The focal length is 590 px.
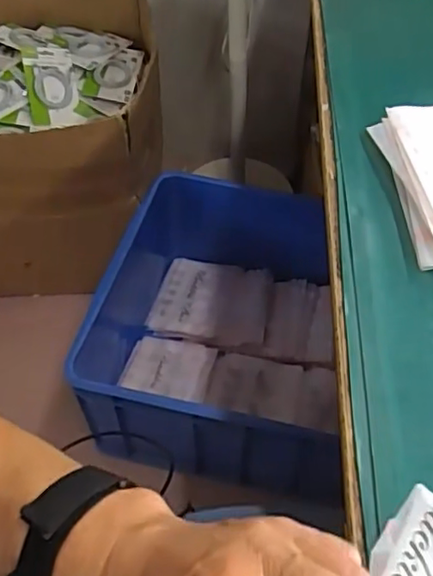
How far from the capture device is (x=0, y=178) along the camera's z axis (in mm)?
1056

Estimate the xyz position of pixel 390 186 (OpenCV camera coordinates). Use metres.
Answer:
(0.162, -0.094, 0.527)

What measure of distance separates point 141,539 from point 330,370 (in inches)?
36.28

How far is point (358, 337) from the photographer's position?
437 mm

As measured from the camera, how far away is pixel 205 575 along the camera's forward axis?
0.857 feet

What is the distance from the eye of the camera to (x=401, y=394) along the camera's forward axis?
1.366 ft

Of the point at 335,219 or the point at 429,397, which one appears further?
the point at 335,219

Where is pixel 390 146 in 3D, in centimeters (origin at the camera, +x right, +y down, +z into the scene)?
(16.7, -13.6, 53.9)

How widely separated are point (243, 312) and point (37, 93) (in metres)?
0.634

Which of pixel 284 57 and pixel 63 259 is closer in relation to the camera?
pixel 63 259

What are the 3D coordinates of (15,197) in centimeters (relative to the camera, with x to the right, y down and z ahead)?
(-36.0, -16.9, 108.8)

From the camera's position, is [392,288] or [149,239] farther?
[149,239]

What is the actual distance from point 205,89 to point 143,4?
0.481 m

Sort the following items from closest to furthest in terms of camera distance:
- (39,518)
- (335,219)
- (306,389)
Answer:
(39,518)
(335,219)
(306,389)

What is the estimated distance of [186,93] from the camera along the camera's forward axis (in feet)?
5.627

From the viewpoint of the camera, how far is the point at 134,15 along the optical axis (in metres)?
1.263

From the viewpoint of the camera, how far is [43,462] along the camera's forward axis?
368 mm

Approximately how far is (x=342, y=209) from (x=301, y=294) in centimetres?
83.9

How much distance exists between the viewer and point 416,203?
19.66 inches

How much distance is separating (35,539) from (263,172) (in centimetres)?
138.2

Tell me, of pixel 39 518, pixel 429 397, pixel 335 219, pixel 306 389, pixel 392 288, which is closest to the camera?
pixel 39 518

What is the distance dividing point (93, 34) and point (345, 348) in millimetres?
1147

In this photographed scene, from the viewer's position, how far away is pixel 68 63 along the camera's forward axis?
1.208m
